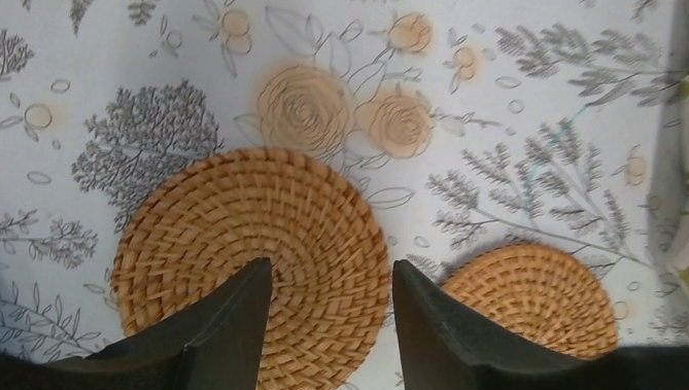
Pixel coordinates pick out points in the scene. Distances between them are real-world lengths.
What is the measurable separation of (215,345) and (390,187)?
0.391 ft

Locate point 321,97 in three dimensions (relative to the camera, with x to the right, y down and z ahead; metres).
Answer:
(-0.009, -0.040, 0.183)

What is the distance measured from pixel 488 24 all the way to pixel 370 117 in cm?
6.9

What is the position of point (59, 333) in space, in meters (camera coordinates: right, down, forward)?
(-0.108, 0.052, 0.162)

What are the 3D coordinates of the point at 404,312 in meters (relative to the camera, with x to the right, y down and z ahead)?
(0.016, 0.032, 0.120)

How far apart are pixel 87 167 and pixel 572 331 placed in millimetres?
215

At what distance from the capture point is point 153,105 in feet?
0.56

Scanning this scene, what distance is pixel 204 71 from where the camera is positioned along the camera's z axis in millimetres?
174

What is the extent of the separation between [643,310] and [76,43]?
0.27 m

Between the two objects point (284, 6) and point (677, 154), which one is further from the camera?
point (677, 154)

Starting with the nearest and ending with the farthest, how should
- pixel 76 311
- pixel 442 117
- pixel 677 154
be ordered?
1. pixel 76 311
2. pixel 442 117
3. pixel 677 154

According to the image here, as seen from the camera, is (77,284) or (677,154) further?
(677,154)

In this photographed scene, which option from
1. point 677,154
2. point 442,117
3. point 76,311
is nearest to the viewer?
point 76,311

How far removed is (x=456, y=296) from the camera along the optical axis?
188mm

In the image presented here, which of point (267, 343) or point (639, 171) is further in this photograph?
point (639, 171)

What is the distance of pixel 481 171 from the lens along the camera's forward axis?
0.20 metres

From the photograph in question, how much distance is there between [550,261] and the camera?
196mm

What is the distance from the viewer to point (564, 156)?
204 millimetres

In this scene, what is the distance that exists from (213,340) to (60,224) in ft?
0.39

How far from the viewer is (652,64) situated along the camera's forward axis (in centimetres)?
21.4

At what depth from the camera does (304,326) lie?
17.7cm

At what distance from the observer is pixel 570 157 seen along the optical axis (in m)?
0.20

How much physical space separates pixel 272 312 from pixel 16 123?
0.12 m
